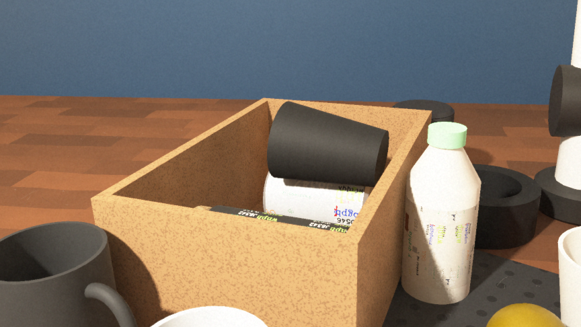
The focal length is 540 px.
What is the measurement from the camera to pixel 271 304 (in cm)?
36.1

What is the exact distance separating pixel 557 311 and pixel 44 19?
3.625 ft

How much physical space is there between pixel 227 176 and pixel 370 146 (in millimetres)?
165

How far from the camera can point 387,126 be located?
0.591m

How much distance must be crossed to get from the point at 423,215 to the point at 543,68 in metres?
0.712

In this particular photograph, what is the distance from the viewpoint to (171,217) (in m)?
0.367

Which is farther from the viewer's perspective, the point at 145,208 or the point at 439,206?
the point at 439,206

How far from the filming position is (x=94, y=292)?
34.0 centimetres

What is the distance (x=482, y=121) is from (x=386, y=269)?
0.600 meters

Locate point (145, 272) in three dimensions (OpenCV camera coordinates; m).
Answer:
(-0.107, 0.081, 0.396)

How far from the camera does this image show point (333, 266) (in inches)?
13.04

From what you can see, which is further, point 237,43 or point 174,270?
point 237,43

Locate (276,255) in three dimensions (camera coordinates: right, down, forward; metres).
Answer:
(-0.009, 0.059, 0.345)

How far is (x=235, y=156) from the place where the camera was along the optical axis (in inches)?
22.59

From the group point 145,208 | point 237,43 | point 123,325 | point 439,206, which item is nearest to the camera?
point 123,325

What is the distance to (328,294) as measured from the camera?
0.340 metres

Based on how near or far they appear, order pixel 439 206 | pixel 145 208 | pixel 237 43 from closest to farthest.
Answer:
pixel 145 208
pixel 439 206
pixel 237 43

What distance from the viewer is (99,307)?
358mm

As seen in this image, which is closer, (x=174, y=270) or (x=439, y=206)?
(x=174, y=270)

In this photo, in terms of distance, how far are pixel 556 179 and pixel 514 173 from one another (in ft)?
0.185

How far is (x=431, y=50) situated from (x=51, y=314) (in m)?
0.866

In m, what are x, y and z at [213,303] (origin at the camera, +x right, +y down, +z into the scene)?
(-0.055, 0.100, 0.381)

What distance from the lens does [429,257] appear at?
443mm
